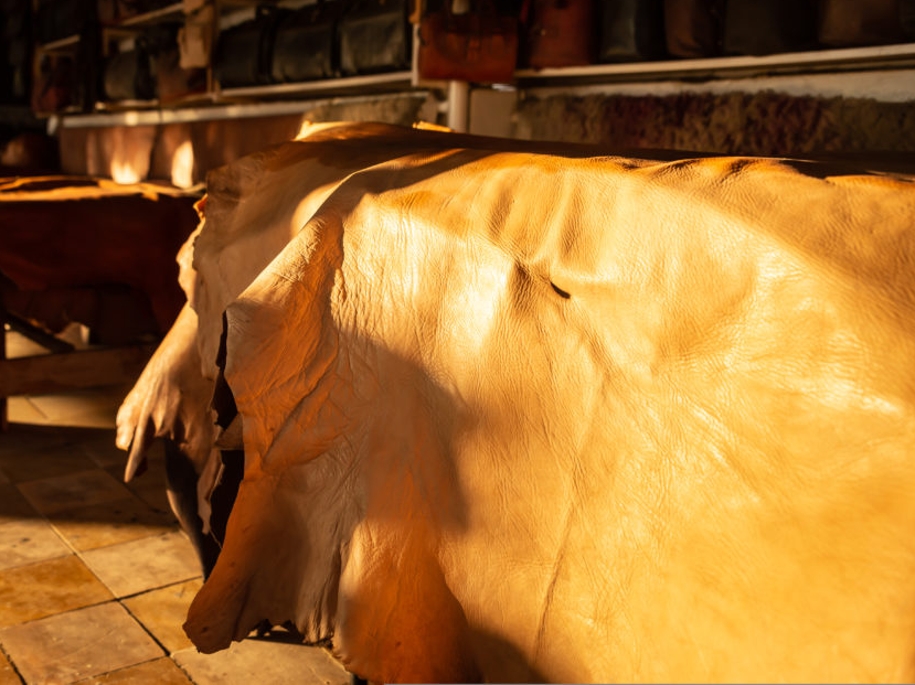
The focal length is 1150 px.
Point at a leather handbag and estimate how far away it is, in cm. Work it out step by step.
Location: (467, 46)
Endpoints: (418, 44), (515, 50)
Span in the image = √((515 − 418)² + (50 − 44)²) = 97 px
True span ≈ 33.9 cm
Depth = focal length × true span ÷ span in the image = 1150 × 33.9 ÷ 97 = 401.9 cm
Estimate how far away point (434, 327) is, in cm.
217.2
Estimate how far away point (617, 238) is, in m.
2.043
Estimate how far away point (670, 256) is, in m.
1.985
